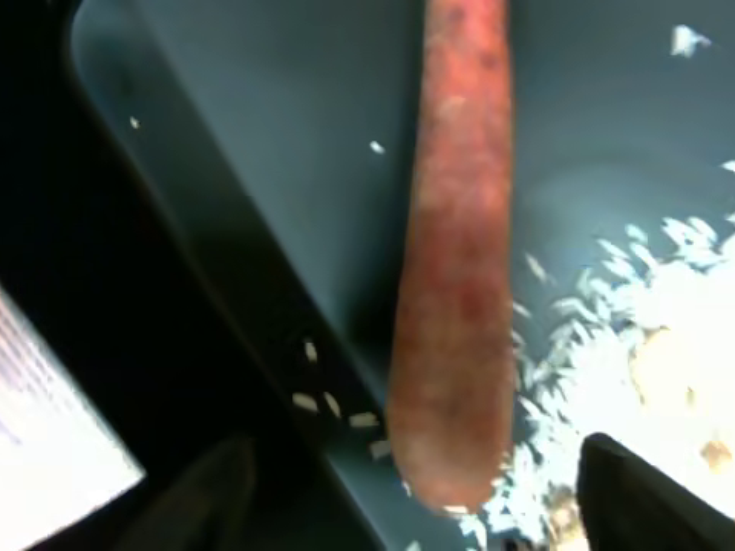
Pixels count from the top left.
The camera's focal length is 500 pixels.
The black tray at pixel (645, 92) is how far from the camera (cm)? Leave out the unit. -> 10.4
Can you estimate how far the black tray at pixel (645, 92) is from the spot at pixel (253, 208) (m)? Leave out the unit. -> 0.094
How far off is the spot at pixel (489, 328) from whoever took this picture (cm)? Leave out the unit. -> 9.8
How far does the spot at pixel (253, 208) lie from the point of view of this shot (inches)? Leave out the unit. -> 4.8
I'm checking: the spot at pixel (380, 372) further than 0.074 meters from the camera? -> yes
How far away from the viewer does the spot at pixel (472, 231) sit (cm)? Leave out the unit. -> 9.8
